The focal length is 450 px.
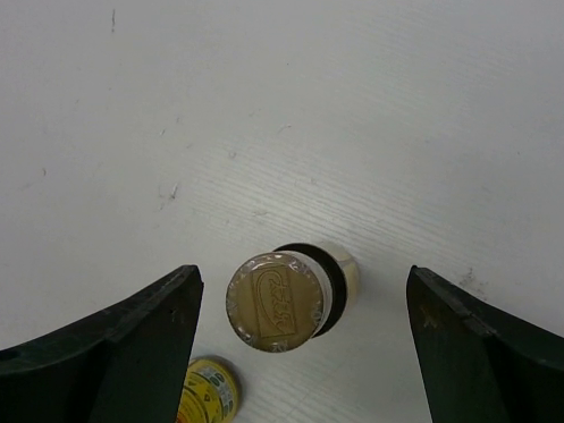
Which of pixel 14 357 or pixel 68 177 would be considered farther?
pixel 68 177

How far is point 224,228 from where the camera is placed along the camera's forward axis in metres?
0.28

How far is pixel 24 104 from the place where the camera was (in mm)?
320

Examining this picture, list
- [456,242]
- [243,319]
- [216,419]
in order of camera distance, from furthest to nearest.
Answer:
[456,242], [216,419], [243,319]

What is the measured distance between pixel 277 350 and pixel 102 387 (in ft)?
0.17

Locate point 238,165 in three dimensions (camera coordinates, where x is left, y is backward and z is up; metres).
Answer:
(0.027, -0.287, 0.030)

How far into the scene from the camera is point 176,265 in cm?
28.6

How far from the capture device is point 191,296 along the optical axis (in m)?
0.14

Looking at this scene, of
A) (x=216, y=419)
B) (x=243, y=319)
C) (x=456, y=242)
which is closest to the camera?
(x=243, y=319)

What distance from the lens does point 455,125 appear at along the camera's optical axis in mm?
266

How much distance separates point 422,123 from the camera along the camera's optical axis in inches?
10.62

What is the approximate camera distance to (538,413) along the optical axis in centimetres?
6.1

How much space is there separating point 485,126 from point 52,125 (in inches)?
11.22

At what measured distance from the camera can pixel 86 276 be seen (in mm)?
296

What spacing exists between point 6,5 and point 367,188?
29.4cm

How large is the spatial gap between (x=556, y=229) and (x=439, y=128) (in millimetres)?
89

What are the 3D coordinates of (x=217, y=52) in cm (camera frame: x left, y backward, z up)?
(4.3, -29.9, 10.5)

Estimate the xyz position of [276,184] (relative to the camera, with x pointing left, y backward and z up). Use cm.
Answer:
(0.3, -28.1, 1.7)

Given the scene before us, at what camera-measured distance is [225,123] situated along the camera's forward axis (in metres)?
0.29

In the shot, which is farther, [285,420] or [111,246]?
[111,246]

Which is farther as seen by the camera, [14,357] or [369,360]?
[369,360]

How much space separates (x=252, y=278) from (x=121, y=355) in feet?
0.15

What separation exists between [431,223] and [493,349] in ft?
0.63
